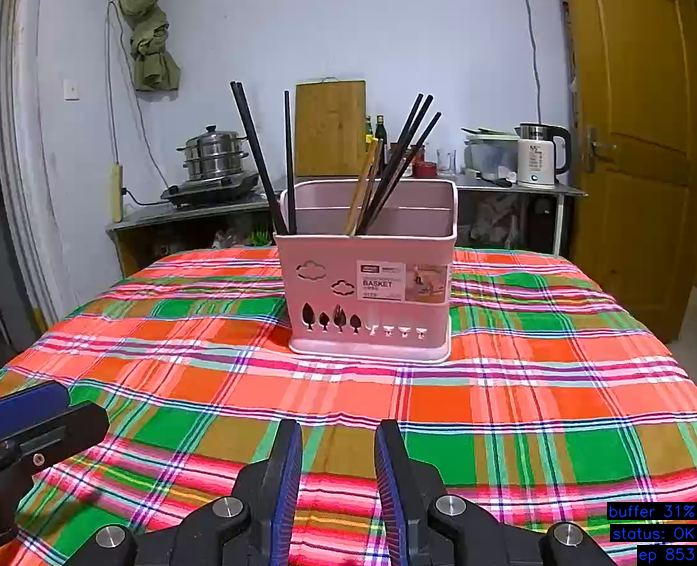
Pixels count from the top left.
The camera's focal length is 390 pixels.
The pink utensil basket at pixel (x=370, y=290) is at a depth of 31 centimeters.
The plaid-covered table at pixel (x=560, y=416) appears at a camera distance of 23 centimeters.
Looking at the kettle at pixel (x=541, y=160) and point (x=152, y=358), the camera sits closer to point (x=152, y=358).
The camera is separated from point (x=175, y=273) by 60 centimeters.
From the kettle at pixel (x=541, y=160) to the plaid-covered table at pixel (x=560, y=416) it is 123 centimeters.
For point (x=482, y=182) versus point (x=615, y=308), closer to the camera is point (x=615, y=308).
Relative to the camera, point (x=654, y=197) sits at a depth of 128 centimeters.
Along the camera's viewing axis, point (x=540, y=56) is 144 centimeters out.
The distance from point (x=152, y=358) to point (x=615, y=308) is 50 centimeters.
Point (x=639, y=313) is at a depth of 147 centimeters.
